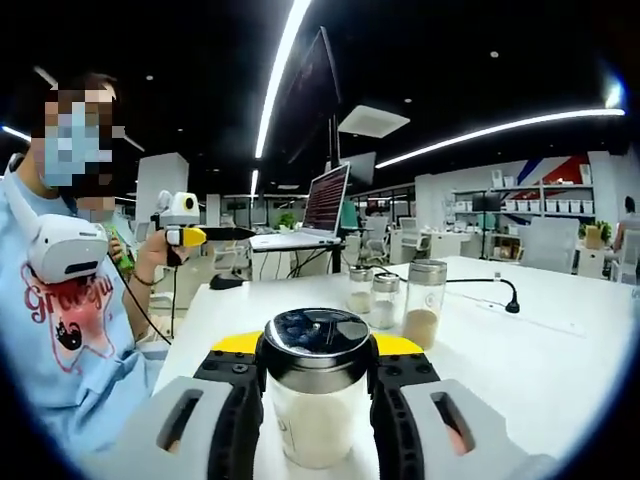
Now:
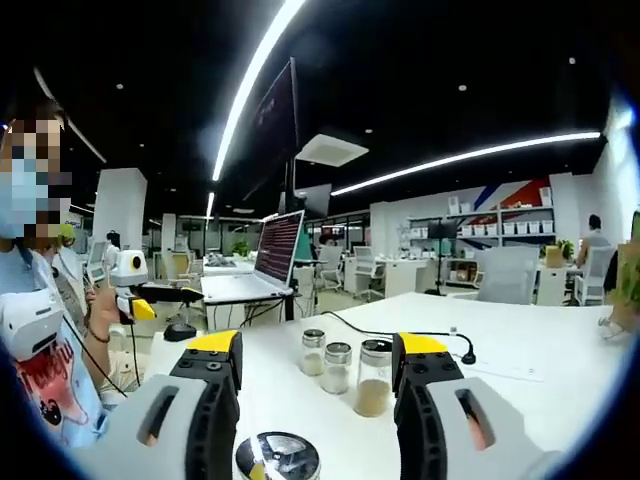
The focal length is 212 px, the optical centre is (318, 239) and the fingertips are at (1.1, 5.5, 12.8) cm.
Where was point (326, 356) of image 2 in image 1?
[374, 285]
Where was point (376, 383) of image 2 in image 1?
[424, 314]
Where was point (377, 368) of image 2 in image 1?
[427, 289]
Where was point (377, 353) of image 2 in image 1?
[426, 268]
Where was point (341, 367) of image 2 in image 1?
[388, 299]
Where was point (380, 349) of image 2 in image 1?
[428, 265]
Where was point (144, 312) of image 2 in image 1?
[195, 236]
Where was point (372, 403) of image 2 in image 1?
[420, 335]
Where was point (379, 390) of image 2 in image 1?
[427, 321]
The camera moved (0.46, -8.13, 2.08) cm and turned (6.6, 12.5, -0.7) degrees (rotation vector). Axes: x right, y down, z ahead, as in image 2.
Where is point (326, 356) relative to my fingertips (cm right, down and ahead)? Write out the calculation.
Same point in image 1: (374, 285)
Lens distortion: too large to triangulate
Depth by eye ≈ 31.3 cm
Right of the camera ≈ 1.4 cm
Down from the camera ≈ 19.5 cm
Offset = (right, down, depth) - fingertips = (1.4, 19.5, 31.3) - (1.1, 5.5, 12.8) = (0.3, 14.0, 18.5) cm
Between the fingers? no
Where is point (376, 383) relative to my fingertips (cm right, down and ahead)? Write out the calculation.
Same point in image 1: (424, 314)
Lens distortion: too large to triangulate
Depth by eye ≈ 23.5 cm
Right of the camera ≈ 8.1 cm
Down from the camera ≈ 20.0 cm
Offset = (right, down, depth) - fingertips = (8.1, 20.0, 23.5) - (1.1, 5.5, 12.8) = (7.0, 14.5, 10.7) cm
Between the fingers? no
